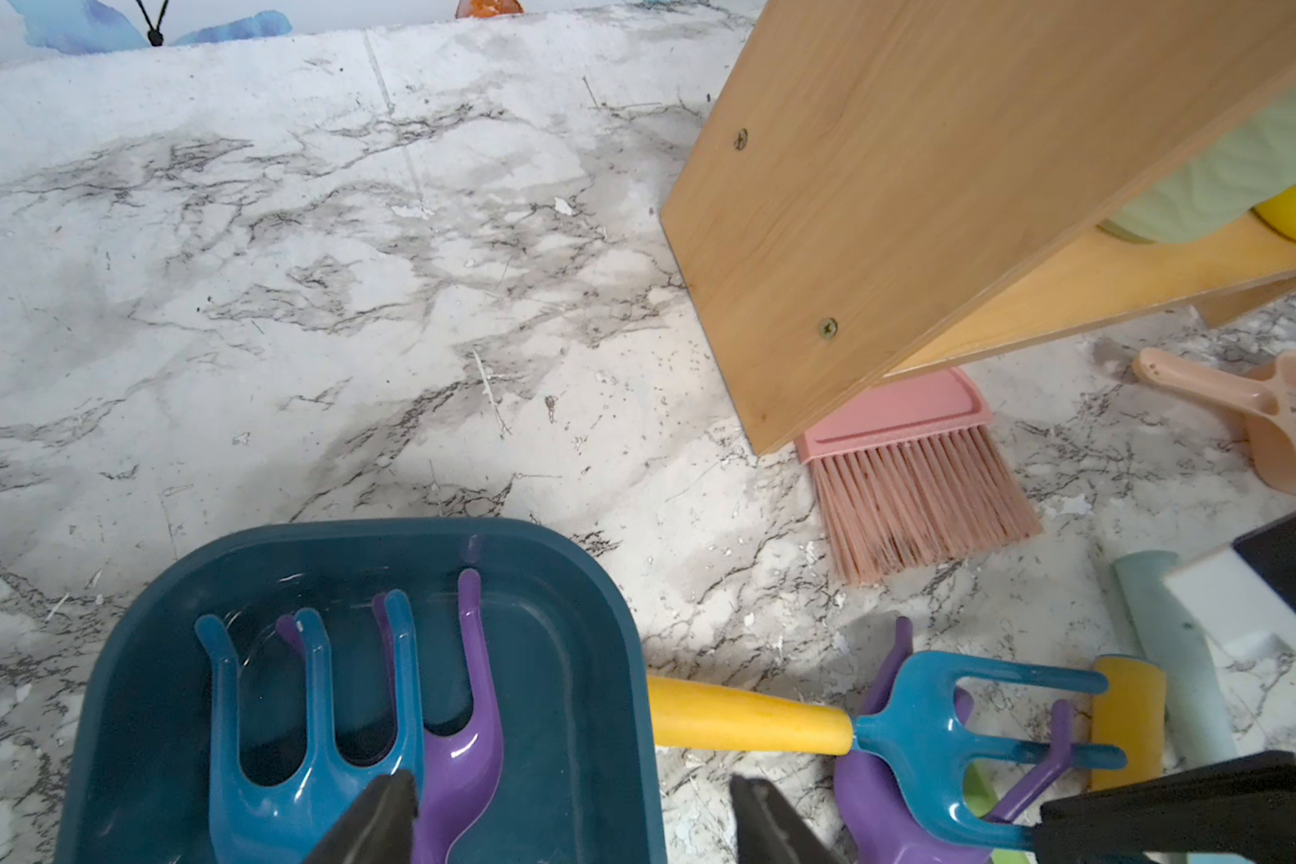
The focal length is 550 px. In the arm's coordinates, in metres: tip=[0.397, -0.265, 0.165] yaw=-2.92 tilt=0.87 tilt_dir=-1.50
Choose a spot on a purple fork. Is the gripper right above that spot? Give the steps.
Purple fork: pixel (463, 737)
Where the gripper would land: (511, 761)
Gap right in the image ≈ -0.019 m
Gap up in the image ≈ 0.008 m
Image right, in the arm's axes = (cos(yaw), sin(yaw)) = (cos(-2.92), sin(-2.92)) = (-0.976, -0.220)
Image up, in the arm's axes = (-sin(yaw), cos(yaw)) = (0.220, -0.976)
Move = gap right × image right + gap up × image up = -0.019 × (-0.976, -0.220) + 0.008 × (0.220, -0.976) = (0.020, -0.004) m
Target = tip + move = (0.397, -0.265) + (0.020, -0.004) = (0.417, -0.269) m
Length of the move = √(0.020² + (-0.004)²) = 0.02040 m
Lined up (within 0.02 m)? 0.02040 ≥ 0.02, so no
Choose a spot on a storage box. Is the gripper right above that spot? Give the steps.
Storage box: pixel (574, 688)
Where the gripper would land: (511, 761)
Gap right in the image ≈ 0.025 m
Gap up in the image ≈ 0.026 m
Image right, in the arm's axes = (cos(yaw), sin(yaw)) = (cos(-2.92), sin(-2.92)) = (-0.976, -0.220)
Image up, in the arm's axes = (-sin(yaw), cos(yaw)) = (0.220, -0.976)
Move = gap right × image right + gap up × image up = 0.025 × (-0.976, -0.220) + 0.026 × (0.220, -0.976) = (-0.019, -0.031) m
Target = tip + move = (0.397, -0.265) + (-0.019, -0.031) = (0.378, -0.296) m
Length of the move = √((-0.019)² + (-0.031)²) = 0.036 m
Lined up (within 0.02 m)? 0.036 ≥ 0.02, so no
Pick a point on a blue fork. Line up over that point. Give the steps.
Blue fork: pixel (281, 823)
Where the gripper would land: (511, 761)
Gap right in the image ≈ -0.076 m
Gap up in the image ≈ -0.015 m
Image right, in the arm's axes = (cos(yaw), sin(yaw)) = (cos(-2.92), sin(-2.92)) = (-0.976, -0.220)
Image up, in the arm's axes = (-sin(yaw), cos(yaw)) = (0.220, -0.976)
Move = gap right × image right + gap up × image up = -0.076 × (-0.976, -0.220) + (-0.015) × (0.220, -0.976) = (0.071, 0.031) m
Target = tip + move = (0.397, -0.265) + (0.071, 0.031) = (0.468, -0.234) m
Length of the move = √(0.071² + 0.031²) = 0.077 m
Lined up already (within 0.02 m)? 0.077 ≥ 0.02, so no
